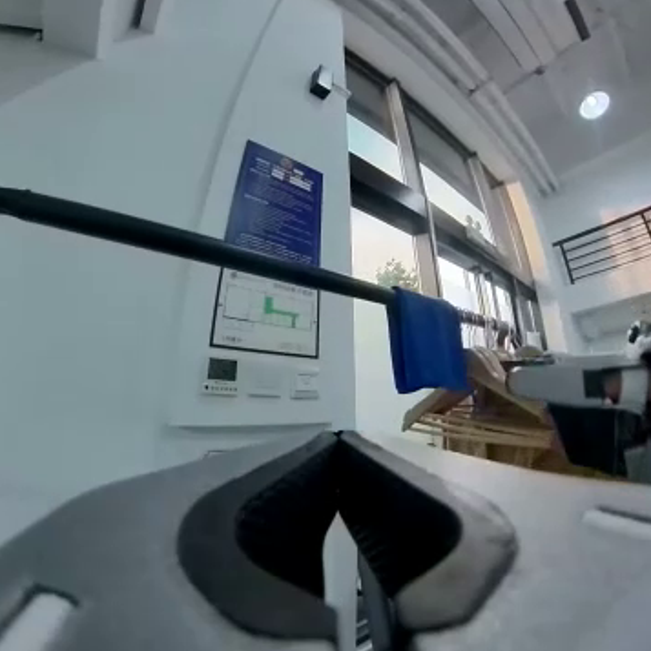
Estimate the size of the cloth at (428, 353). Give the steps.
Real size ≈ 12.9 cm
Endpoints: (421, 294), (432, 387)
Apparent size = sqrt((432 - 421)^2 + (387 - 294)^2) = 94 px
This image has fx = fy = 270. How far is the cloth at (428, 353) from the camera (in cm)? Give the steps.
Depth = focal length * real size / apparent size = 270 * 12.9 / 94 = 37.1 cm
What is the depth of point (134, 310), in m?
0.523
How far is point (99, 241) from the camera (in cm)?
50.5
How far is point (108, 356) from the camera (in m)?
0.472
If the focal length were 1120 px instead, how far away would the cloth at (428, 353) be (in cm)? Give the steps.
Depth = focal length * real size / apparent size = 1120 * 12.9 / 94 = 153.7 cm
